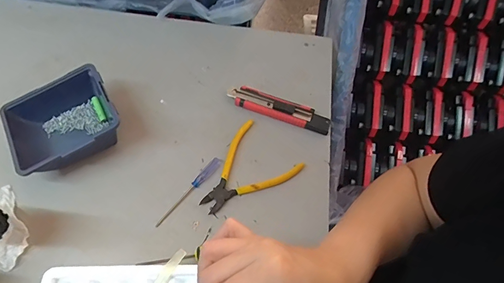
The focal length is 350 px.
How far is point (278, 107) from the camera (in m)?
0.540
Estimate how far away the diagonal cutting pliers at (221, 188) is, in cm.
50.1
